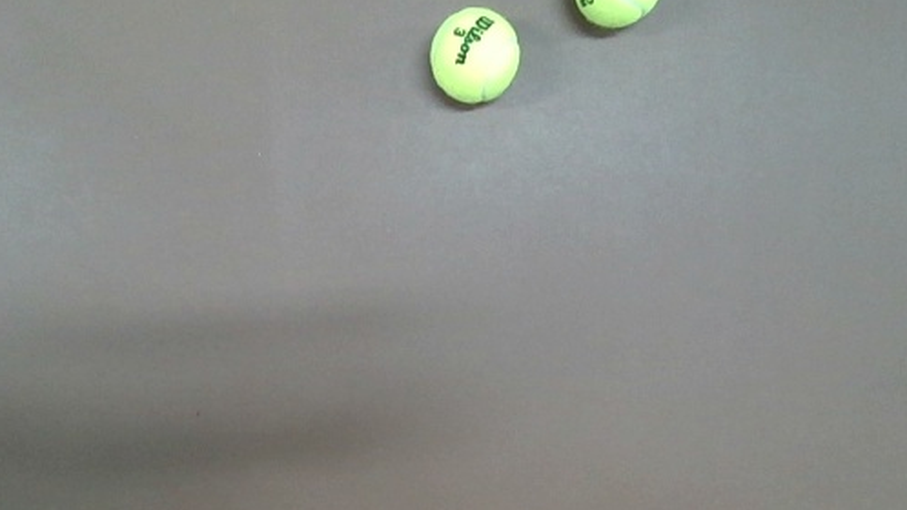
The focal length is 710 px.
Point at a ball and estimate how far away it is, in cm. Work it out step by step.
Position in the image: (474, 46)
Opposite edges: (475, 8), (475, 102)
Size in pixels = 102 - 8 = 94 px
Actual size: about 6.7 cm
Depth = focal length * actual size / size in pixels = 710 * 6.7 / 94 = 50.6 cm
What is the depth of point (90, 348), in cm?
63.2
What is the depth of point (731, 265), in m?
0.603
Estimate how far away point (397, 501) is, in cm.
65.8
